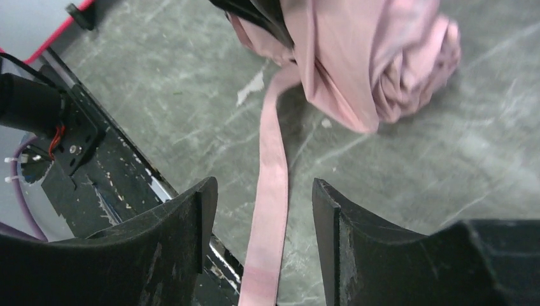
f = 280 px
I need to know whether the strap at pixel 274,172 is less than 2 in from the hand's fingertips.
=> No.
